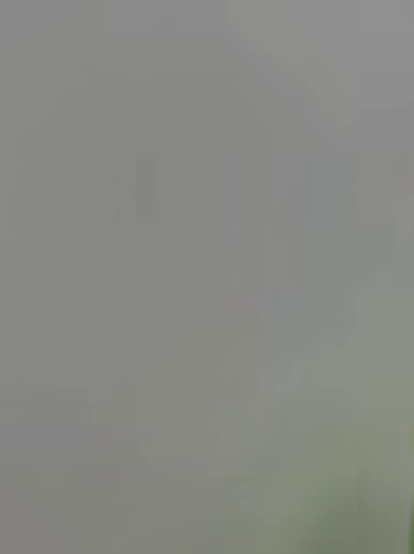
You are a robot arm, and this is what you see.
Question: Can you tell how far point (195, 75) is from the camera? No need to be exact. Answer in a sentence.
Answer: As far as I can tell, point (195, 75) is 40 centimeters from the camera.

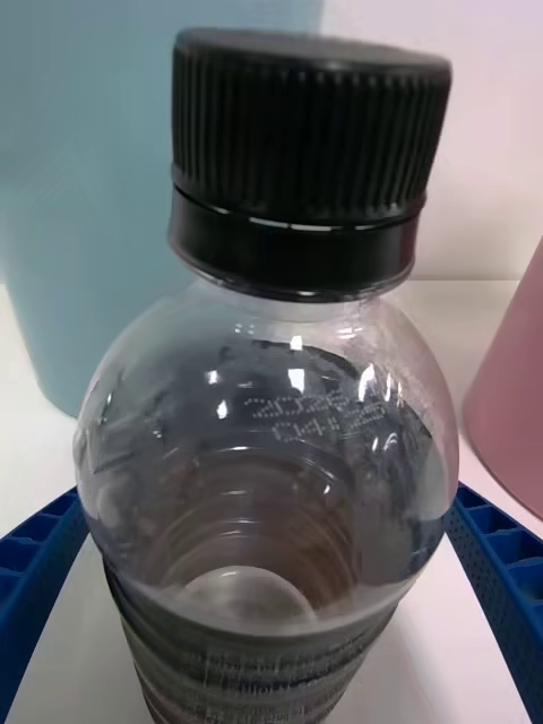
Question: Can you tell how far point (100, 694) is from the camera? No need to be exact. Answer in a sentence.
Answer: As far as I can tell, point (100, 694) is 15 centimeters from the camera.

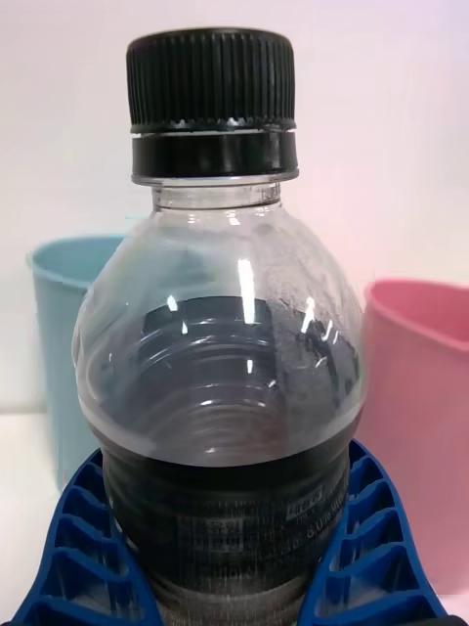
Question: Can you tell how far the light blue bin @ (63, 333) is from the camera? No need to be exact. Answer in a sentence.
Answer: As far as I can tell, the light blue bin @ (63, 333) is 27 centimeters from the camera.

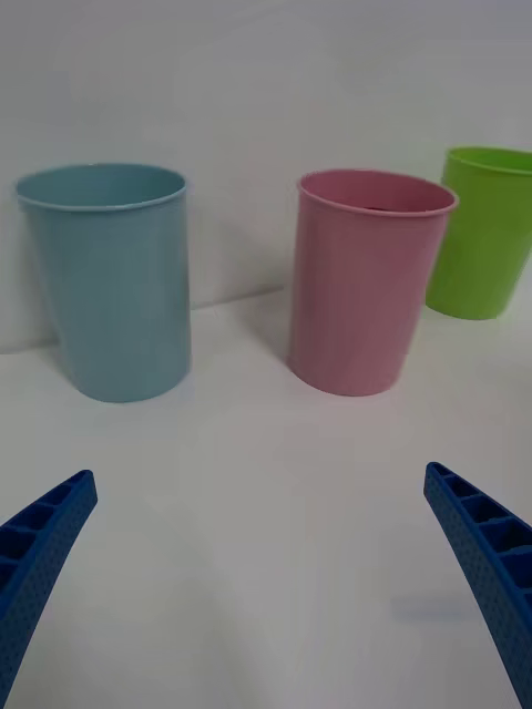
Question: Can you tell how far the pink bin @ (367, 283) is from the camera? No need to be exact. Answer in a sentence.
Answer: As far as I can tell, the pink bin @ (367, 283) is 42 centimeters from the camera.

